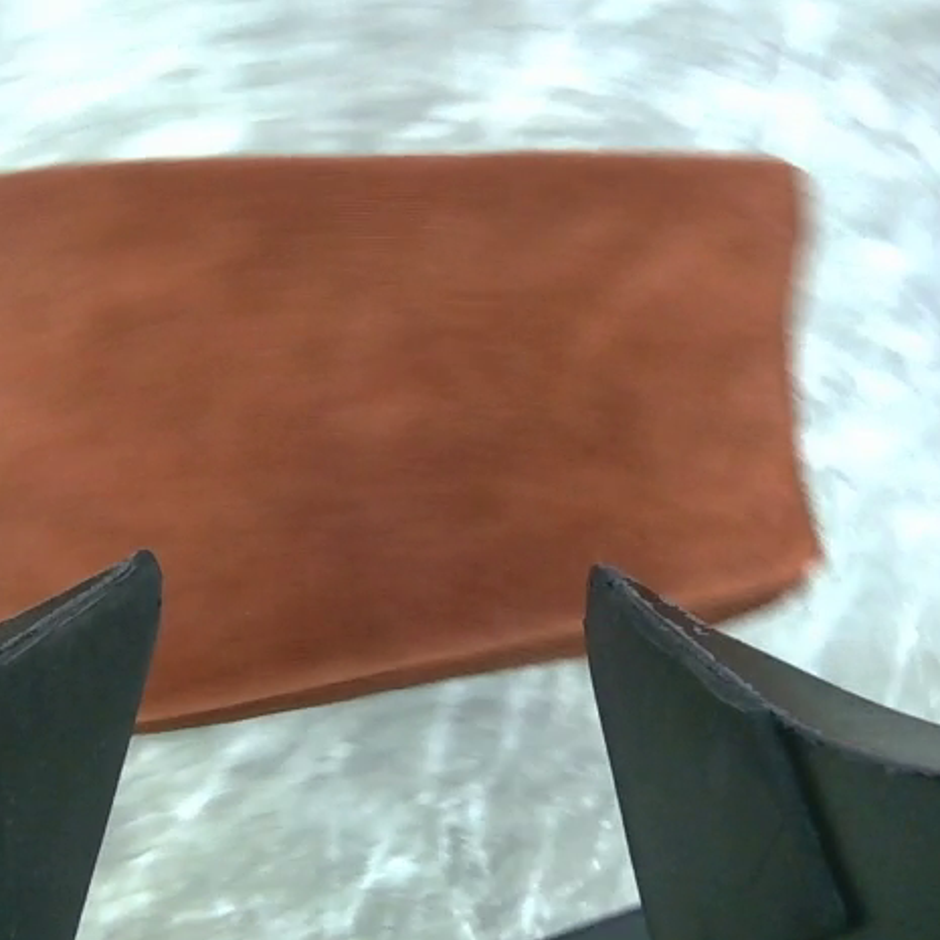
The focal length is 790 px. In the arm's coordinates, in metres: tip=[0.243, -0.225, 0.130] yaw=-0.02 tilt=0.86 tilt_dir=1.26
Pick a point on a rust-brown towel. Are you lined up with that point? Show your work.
Rust-brown towel: at (385, 395)
Spot straight below the gripper: (275, 518)
Offset right in the picture ≈ 0.036 m
Offset up in the picture ≈ 0.041 m
Picture right, in the arm's axes = (cos(yaw), sin(yaw)) = (cos(-0.02), sin(-0.02)) = (1.000, -0.020)
Picture up, in the arm's axes = (-sin(yaw), cos(yaw)) = (0.020, 1.000)
Move = offset right · picture right + offset up · picture up = 0.036 · (1.000, -0.020) + 0.041 · (0.020, 1.000) = (0.037, 0.040) m
New position = tip + move = (0.243, -0.225) + (0.037, 0.040) = (0.280, -0.185) m
Distance to move = √(0.037² + 0.040²) = 0.054 m
Lined up (within 0.02 m)? 0.054 ≥ 0.02, so no
